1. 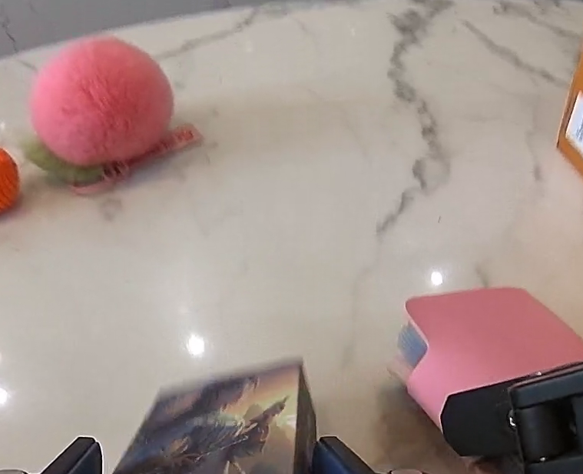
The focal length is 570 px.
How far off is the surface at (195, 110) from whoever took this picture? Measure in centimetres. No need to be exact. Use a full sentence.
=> Looking through the camera, the surface at (195, 110) is about 40 centimeters away.
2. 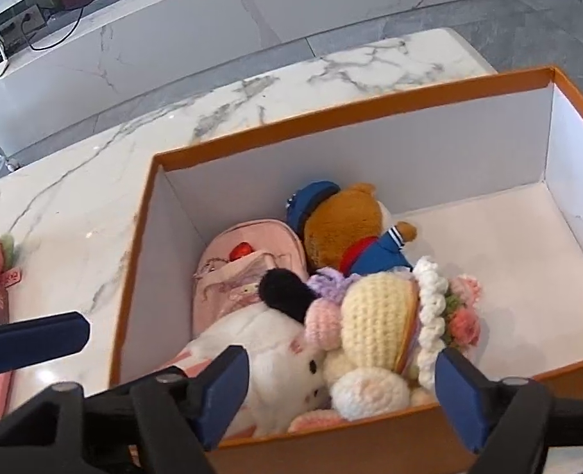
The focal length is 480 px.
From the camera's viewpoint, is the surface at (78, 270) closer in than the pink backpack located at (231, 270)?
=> nope
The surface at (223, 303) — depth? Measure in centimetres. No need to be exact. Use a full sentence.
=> In this image, the depth of the surface at (223, 303) is roughly 32 centimeters.
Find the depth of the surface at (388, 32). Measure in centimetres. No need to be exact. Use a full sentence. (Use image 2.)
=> Seen from the camera, the surface at (388, 32) lies at a depth of 146 centimeters.
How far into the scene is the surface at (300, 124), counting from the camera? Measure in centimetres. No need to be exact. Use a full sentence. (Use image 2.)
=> The scene depth at the surface at (300, 124) is 31 centimeters.
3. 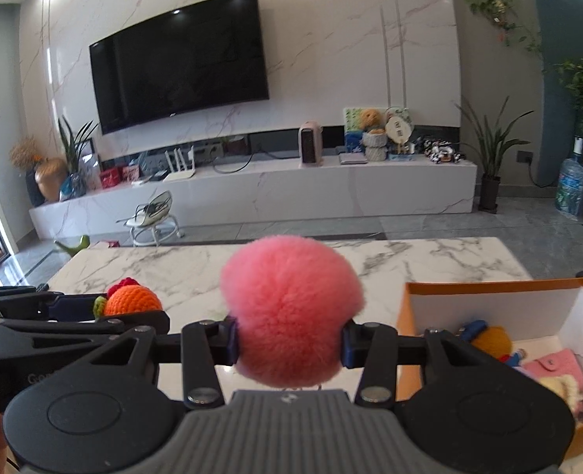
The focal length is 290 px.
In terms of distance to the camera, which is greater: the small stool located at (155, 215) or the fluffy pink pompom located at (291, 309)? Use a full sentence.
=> When the small stool located at (155, 215) and the fluffy pink pompom located at (291, 309) are compared by camera distance, the farther is the small stool.
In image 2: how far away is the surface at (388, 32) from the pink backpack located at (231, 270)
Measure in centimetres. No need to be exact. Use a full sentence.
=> The distance separating the pink backpack located at (231, 270) and the surface at (388, 32) is roughly 138 centimeters.
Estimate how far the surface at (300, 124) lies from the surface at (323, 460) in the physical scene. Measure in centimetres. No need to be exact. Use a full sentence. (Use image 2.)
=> Between the surface at (323, 460) and the surface at (300, 124), the distance is 21 centimeters.
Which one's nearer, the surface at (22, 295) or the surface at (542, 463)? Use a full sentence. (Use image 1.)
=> Comparing the surface at (22, 295) and the surface at (542, 463), the smaller distance from the camera belongs to the surface at (542, 463).
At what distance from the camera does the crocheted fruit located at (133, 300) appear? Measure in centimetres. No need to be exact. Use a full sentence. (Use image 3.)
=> The camera sees the crocheted fruit located at (133, 300) at a depth of 15 centimeters.
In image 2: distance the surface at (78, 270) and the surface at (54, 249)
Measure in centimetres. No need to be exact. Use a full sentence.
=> The distance separating the surface at (78, 270) and the surface at (54, 249) is roughly 6 centimeters.
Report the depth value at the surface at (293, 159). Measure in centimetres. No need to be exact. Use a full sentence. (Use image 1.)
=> The photo places the surface at (293, 159) at a depth of 35 centimeters.
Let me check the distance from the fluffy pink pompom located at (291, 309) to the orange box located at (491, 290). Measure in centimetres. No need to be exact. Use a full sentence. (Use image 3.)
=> The distance from the fluffy pink pompom located at (291, 309) to the orange box located at (491, 290) is 31 centimeters.
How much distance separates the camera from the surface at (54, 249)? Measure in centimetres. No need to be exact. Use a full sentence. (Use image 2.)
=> As far as I can tell, the surface at (54, 249) is 49 centimeters from the camera.
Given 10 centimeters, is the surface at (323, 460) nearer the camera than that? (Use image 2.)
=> nope
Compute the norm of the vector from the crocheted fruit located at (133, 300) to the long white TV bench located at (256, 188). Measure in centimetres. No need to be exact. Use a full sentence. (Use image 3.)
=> The crocheted fruit located at (133, 300) and the long white TV bench located at (256, 188) sit about 151 centimeters from each other.
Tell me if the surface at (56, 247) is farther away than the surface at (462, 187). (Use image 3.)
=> yep
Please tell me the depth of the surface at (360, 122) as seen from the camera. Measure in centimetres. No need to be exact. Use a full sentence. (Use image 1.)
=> Measured from the camera, the surface at (360, 122) is 39 centimeters away.
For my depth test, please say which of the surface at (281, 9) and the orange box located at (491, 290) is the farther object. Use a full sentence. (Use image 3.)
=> Out of the surface at (281, 9) and the orange box located at (491, 290), the one further from the camera is the surface at (281, 9).
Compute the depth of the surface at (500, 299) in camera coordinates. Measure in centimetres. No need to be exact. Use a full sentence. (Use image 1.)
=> The surface at (500, 299) appears at a camera distance of 21 centimeters.
